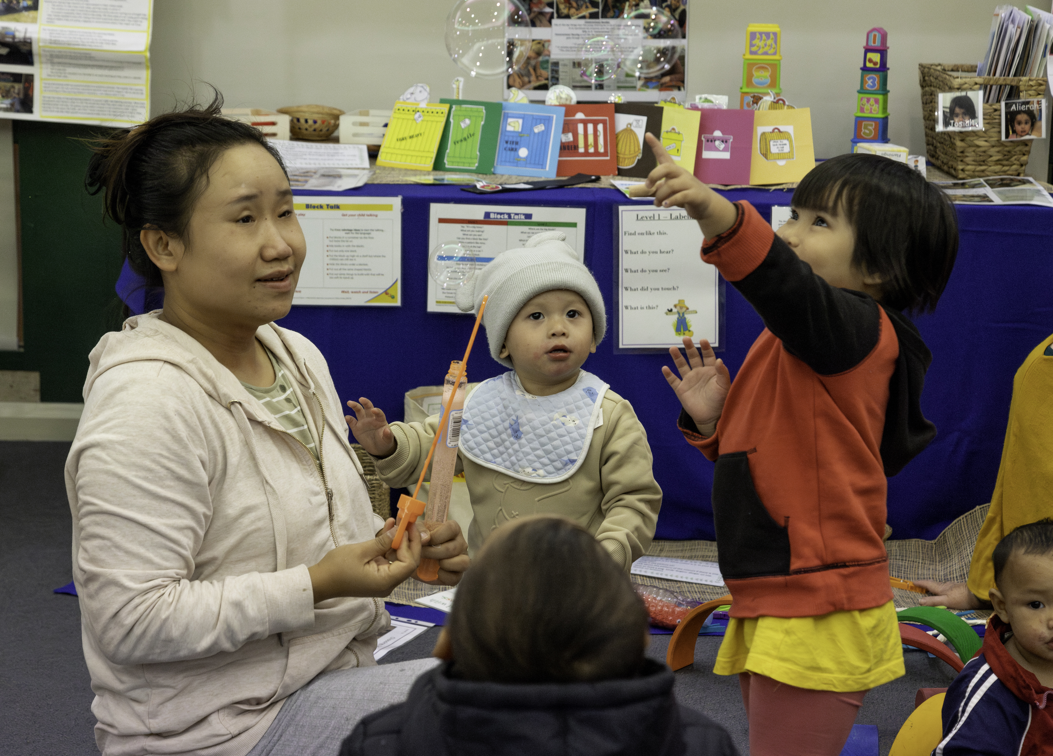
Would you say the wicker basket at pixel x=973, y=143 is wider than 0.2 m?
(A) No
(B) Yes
(B)
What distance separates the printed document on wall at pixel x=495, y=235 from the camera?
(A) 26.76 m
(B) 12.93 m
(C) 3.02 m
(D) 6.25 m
(C)
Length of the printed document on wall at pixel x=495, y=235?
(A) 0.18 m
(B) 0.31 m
(B)
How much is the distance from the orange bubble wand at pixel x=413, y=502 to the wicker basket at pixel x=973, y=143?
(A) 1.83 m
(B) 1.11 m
(A)
